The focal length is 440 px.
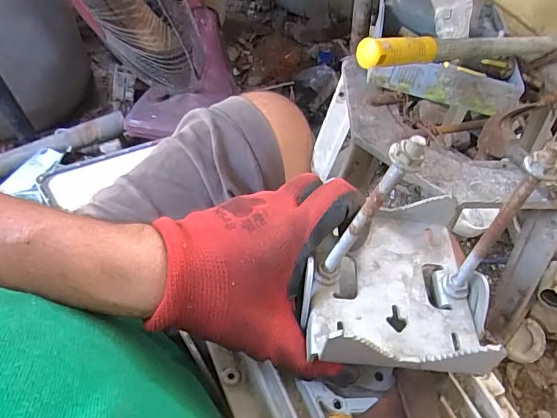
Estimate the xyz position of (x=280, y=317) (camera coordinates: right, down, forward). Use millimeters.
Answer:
(1, 63, 255)

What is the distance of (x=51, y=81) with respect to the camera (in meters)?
1.11

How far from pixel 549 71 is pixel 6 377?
2.677ft

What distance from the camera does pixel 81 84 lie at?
1.26 meters

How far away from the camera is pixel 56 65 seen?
1.09 m

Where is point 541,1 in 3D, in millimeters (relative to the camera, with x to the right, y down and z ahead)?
(636, -503, 1024)

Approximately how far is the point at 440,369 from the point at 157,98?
0.93 m

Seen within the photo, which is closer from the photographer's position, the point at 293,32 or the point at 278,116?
the point at 278,116

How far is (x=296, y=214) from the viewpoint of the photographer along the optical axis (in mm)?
267

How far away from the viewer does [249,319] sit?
0.25 metres

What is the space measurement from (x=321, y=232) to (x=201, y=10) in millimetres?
804

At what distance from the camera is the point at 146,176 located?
0.41m

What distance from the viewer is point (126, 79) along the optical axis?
3.845ft

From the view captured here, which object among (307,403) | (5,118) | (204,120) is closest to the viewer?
(307,403)

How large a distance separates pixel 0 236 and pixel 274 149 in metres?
0.24

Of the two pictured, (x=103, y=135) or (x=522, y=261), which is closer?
(x=522, y=261)

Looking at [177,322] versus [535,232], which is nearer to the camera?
[177,322]

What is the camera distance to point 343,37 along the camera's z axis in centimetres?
131.2

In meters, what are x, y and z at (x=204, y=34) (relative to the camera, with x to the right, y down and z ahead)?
(-0.153, -0.366, 0.936)

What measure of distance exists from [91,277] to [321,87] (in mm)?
988

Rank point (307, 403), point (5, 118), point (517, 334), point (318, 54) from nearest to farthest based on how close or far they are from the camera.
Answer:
1. point (307, 403)
2. point (517, 334)
3. point (5, 118)
4. point (318, 54)

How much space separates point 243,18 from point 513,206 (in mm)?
1464

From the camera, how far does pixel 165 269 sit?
246 millimetres
